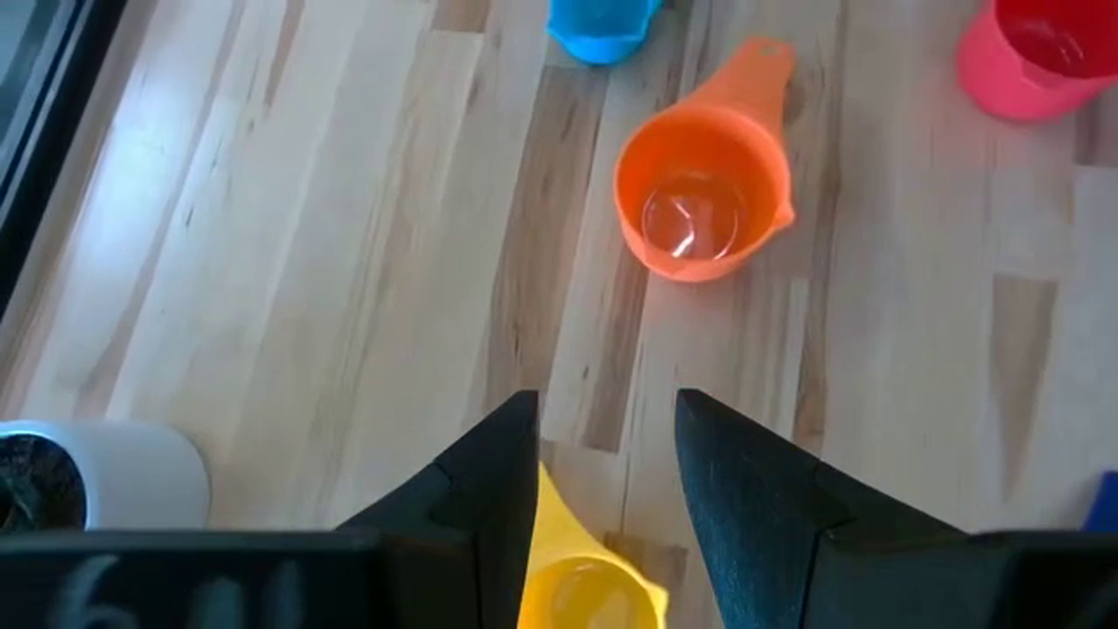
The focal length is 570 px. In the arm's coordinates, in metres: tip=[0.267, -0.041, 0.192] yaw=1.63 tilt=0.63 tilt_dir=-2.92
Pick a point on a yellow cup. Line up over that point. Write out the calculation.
Yellow cup: pixel (586, 584)
Where the gripper would land: (626, 455)
Gap right in the picture ≈ -0.021 m
Gap up in the picture ≈ -0.064 m
Picture right, in the arm's axes = (cos(yaw), sin(yaw)) = (cos(1.63), sin(1.63)) = (-0.059, 0.998)
Picture up, in the arm's axes = (-sin(yaw), cos(yaw)) = (-0.998, -0.059)
Move = gap right × picture right + gap up × picture up = -0.021 × (-0.059, 0.998) + (-0.064) × (-0.998, -0.059) = (0.065, -0.017) m
Target = tip + move = (0.267, -0.041) + (0.065, -0.017) = (0.332, -0.058) m
Length of the move = √(0.065² + (-0.017)²) = 0.067 m
Lined up to begin with (within 0.02 m)? 0.067 ≥ 0.02, so no
